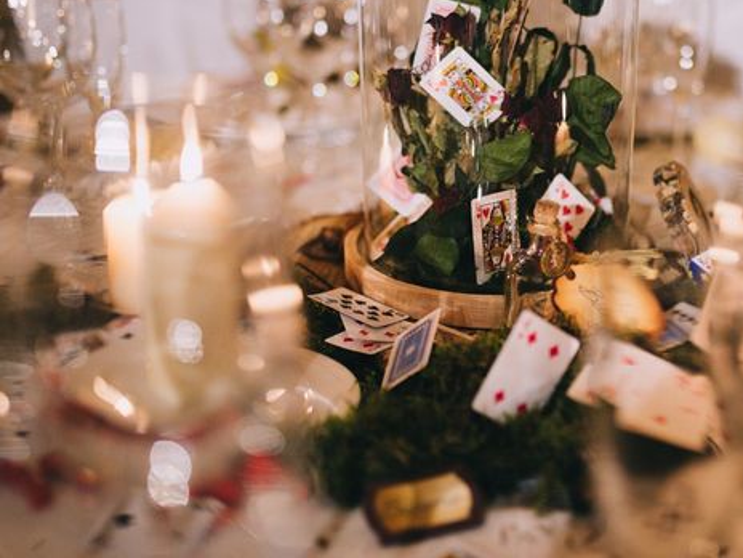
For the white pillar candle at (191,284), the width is 6.2 centimeters.
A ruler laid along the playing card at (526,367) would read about 7.9 centimeters.
